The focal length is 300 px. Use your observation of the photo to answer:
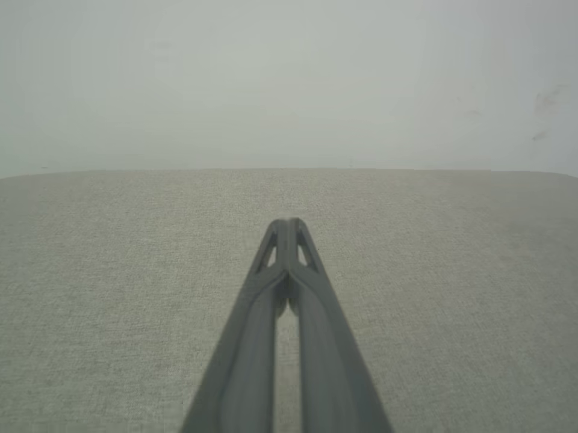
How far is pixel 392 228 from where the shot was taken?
328 mm

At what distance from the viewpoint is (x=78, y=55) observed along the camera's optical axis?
1.596 feet

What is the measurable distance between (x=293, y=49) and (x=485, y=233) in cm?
43.7

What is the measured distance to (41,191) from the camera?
37.5 centimetres

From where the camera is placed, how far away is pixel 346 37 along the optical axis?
0.53 metres

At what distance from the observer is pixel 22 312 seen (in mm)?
219

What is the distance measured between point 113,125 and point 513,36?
0.81 meters

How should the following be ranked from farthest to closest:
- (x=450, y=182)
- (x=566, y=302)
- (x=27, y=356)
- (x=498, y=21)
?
1. (x=498, y=21)
2. (x=450, y=182)
3. (x=566, y=302)
4. (x=27, y=356)

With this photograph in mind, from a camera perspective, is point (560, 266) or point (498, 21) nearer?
point (560, 266)

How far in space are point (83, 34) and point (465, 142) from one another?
79.8cm

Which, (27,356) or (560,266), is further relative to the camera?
(560,266)

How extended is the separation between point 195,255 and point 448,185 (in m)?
0.38

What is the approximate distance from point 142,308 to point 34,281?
0.10 meters

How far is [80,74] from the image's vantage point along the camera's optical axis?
0.50 meters

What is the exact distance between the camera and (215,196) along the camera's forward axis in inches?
14.62

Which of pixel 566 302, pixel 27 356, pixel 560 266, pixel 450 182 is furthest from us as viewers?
pixel 450 182

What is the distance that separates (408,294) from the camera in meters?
0.25

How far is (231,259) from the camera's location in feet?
0.90

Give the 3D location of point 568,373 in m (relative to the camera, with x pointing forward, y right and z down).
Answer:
(0.202, 0.203, 0.115)

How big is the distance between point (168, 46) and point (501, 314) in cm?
59.5

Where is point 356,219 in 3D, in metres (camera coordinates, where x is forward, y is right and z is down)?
(0.339, 0.078, 0.003)

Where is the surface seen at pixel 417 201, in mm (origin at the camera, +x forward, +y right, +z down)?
(385, 170, -20)
